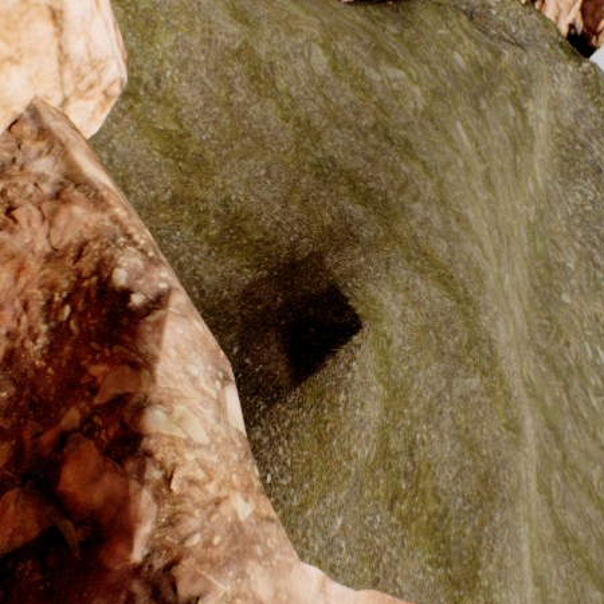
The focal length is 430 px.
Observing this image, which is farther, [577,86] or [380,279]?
[577,86]

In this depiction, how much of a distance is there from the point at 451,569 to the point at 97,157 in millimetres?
9481

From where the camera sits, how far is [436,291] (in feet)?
32.0

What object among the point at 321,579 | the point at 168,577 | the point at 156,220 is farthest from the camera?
the point at 156,220

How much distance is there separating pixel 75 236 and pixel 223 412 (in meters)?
3.11

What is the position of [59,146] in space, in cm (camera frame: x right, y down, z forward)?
(-342, -222, 610)

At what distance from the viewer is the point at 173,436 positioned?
4989mm

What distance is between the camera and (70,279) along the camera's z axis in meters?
5.75

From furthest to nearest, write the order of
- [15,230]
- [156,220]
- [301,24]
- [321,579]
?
1. [301,24]
2. [156,220]
3. [321,579]
4. [15,230]

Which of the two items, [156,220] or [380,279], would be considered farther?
[380,279]

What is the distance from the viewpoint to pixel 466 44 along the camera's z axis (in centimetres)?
2251

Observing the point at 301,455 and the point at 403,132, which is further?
the point at 403,132

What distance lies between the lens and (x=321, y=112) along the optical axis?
11605mm

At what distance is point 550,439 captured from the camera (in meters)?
14.8

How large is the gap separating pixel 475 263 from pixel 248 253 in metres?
6.47

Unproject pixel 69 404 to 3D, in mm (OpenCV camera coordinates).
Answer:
(-2713, 1175, 5288)

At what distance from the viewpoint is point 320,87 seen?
12.1 metres

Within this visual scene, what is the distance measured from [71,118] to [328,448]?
6741mm

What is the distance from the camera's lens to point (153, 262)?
6.20 meters

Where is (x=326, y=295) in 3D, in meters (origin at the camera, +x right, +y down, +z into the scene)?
(0.47, -0.14, 7.93)

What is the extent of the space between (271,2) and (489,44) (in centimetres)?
1814

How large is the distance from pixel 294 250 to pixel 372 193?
10.7 ft

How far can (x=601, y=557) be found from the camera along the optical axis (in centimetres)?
1350
